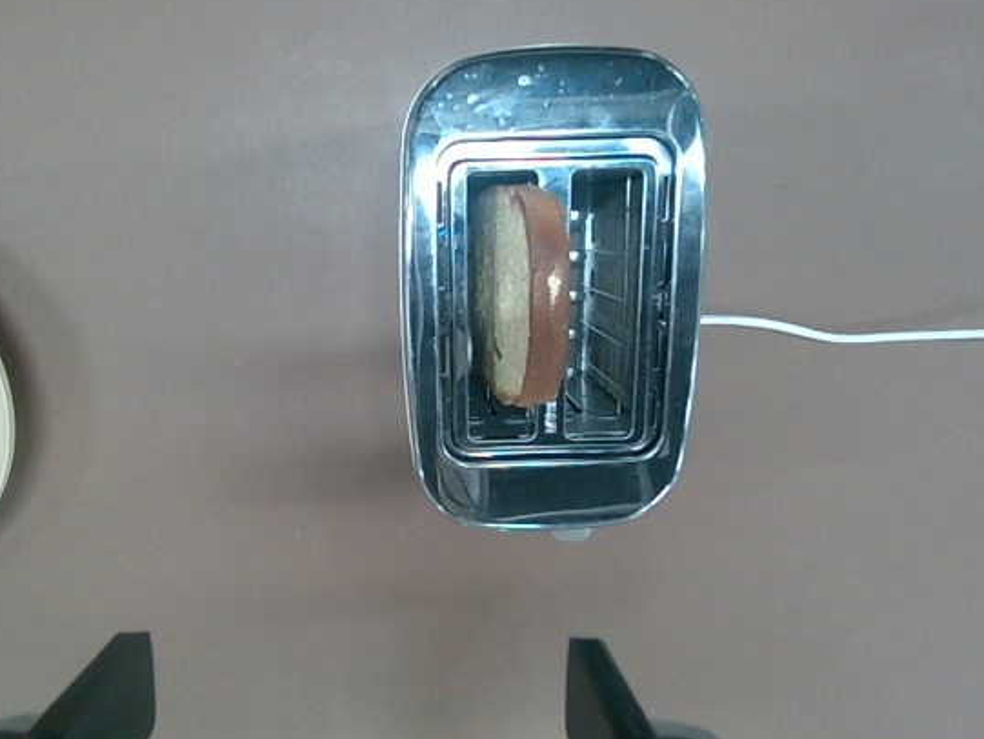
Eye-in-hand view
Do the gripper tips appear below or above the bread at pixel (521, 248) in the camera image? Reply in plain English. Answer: The gripper tips appear below the bread at pixel (521, 248) in the camera image.
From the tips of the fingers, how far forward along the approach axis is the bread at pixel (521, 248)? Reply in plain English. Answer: About 0.166 meters.
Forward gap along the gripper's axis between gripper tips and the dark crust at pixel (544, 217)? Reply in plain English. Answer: About 0.158 meters along the axis.
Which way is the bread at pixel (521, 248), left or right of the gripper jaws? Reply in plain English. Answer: Right, I think.
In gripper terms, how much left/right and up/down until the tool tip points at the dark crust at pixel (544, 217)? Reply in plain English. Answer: Move 0.069 meters right and 0.121 meters up to align with the dark crust at pixel (544, 217).
